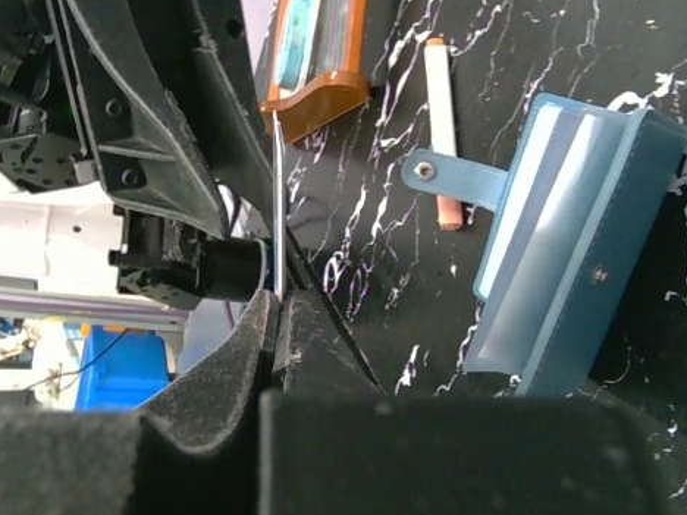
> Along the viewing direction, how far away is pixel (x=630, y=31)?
10.4 in.
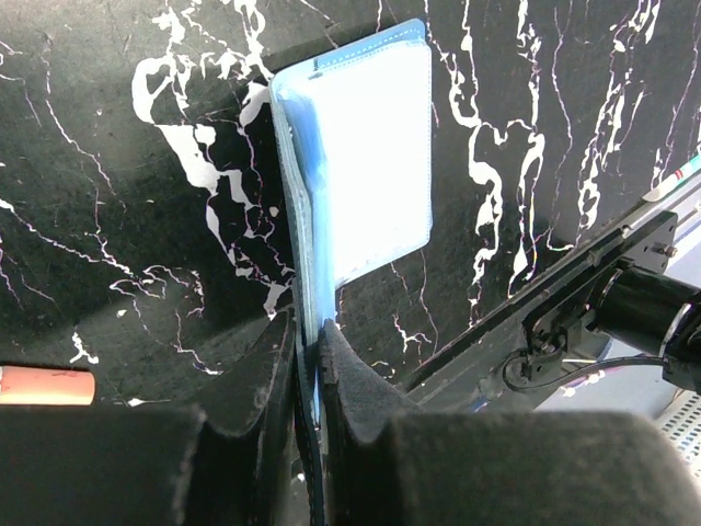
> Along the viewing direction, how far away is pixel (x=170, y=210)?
6.7 in.
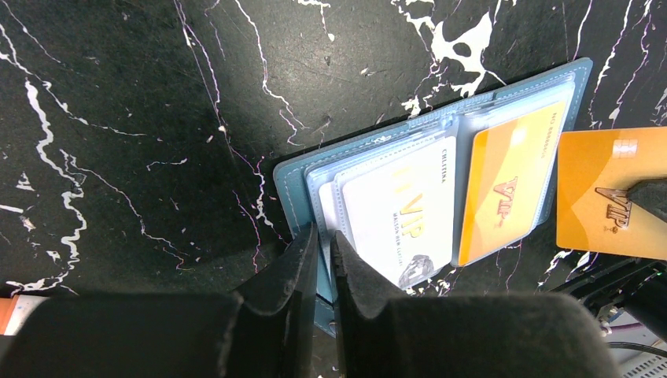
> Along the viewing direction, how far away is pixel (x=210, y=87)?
4.2 in.
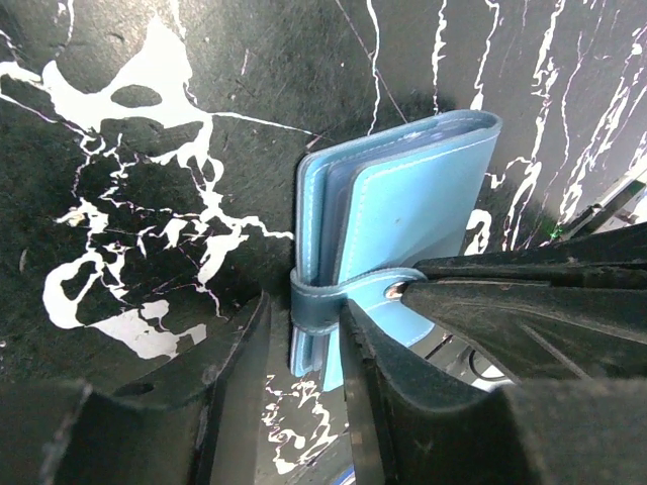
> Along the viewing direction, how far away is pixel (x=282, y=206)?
5.1 in.
